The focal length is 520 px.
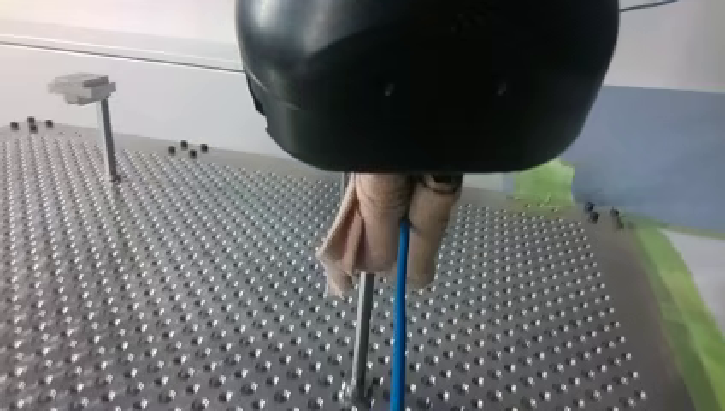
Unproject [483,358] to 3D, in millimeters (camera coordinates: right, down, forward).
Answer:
(76, 91, 346)

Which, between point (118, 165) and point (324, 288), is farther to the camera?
point (118, 165)

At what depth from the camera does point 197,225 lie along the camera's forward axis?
0.49 m

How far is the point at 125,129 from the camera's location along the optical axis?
3.981ft

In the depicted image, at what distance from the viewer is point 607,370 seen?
13.60 inches

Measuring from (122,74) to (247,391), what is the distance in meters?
1.08

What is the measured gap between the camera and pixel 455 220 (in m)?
0.56

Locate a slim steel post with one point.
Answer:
(363, 341)

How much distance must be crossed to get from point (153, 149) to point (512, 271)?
0.48m

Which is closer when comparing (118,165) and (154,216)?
(154,216)

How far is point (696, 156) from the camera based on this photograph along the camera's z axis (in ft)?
2.53

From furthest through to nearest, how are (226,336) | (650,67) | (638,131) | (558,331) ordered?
(650,67) > (638,131) > (558,331) > (226,336)

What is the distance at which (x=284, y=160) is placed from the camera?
2.246 feet

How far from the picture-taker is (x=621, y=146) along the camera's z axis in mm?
800

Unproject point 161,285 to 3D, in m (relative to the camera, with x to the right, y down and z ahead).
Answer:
(-0.156, 0.048, 0.394)

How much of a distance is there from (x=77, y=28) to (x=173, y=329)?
1.30 metres

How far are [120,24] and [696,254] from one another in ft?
4.67

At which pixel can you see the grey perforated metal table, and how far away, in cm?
[170,283], 39.8 cm

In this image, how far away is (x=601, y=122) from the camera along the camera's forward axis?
872mm

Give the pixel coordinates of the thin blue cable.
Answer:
(399, 329)
